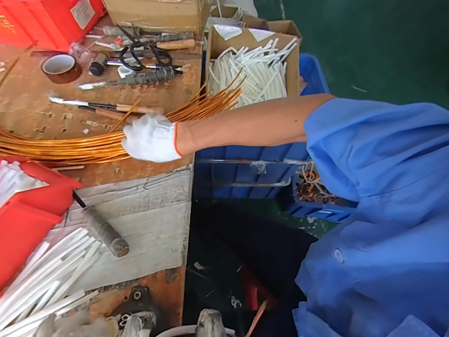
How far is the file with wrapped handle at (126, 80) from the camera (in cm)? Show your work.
Opposite edges: (80, 89), (181, 71)
Actual span ≈ 29.8 cm
Span in the image = sqrt((181 - 80)^2 + (89 - 71)^2) = 103 px
Focal length ≈ 200 px
Distance from the camera = focal length * actual span / span in the image = 200 * 29.8 / 103 = 57.9 cm
